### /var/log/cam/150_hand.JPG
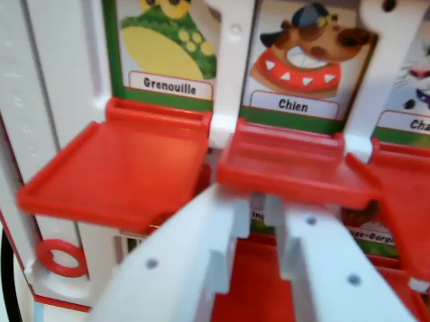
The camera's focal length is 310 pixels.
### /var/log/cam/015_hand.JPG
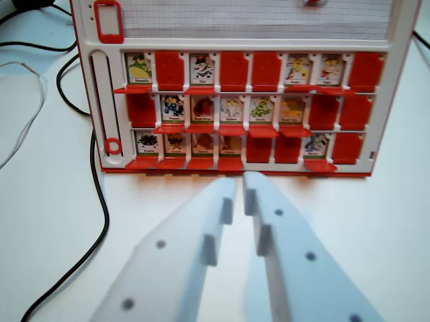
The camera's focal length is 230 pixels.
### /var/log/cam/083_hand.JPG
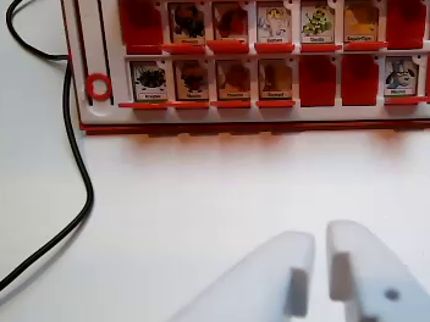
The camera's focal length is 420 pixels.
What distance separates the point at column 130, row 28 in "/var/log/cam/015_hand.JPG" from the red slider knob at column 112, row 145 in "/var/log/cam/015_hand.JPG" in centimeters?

12.2 centimeters

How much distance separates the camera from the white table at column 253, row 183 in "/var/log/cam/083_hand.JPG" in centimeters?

30.2 centimeters

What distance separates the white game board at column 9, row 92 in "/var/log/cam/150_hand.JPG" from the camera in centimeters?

8.0 centimeters

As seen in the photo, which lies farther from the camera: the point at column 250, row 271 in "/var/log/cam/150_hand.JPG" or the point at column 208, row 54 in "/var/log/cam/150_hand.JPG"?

the point at column 250, row 271 in "/var/log/cam/150_hand.JPG"

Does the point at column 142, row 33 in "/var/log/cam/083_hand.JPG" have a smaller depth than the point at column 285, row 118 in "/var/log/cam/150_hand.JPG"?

no

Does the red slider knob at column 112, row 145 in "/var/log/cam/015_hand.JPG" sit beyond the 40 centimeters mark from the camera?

no

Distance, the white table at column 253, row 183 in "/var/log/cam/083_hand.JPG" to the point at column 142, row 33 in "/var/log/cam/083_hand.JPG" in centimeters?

13.3 centimeters

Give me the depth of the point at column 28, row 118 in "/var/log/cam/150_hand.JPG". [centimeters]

8.3 centimeters

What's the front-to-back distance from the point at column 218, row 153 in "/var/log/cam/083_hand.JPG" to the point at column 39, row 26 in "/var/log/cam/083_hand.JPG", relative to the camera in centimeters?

11.1 centimeters

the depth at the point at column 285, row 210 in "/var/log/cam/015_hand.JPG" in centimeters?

8.0 centimeters

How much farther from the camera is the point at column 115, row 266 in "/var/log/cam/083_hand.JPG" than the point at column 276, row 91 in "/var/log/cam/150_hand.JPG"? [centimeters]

20.6 centimeters

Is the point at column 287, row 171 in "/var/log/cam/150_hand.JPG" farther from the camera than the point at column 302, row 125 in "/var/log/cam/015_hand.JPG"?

no

